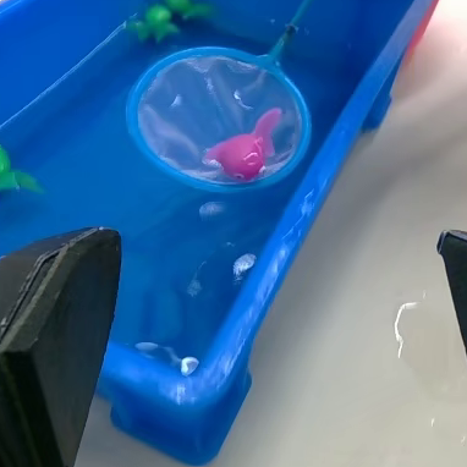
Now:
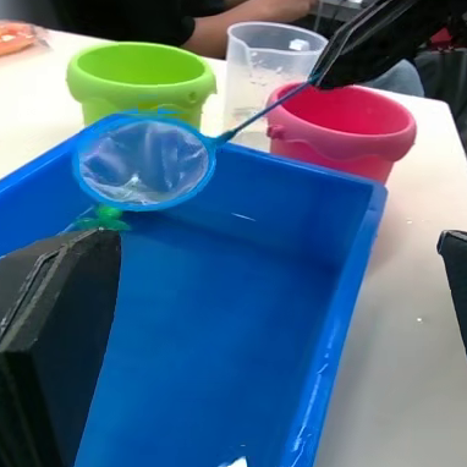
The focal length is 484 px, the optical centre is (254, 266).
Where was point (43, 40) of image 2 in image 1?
out of view
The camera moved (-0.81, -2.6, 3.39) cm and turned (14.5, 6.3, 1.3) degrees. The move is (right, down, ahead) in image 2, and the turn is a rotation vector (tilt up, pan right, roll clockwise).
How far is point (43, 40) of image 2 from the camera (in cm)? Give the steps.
Same point in image 1: out of view, so can't triangulate
Estimated depth ≈ 69.7 cm
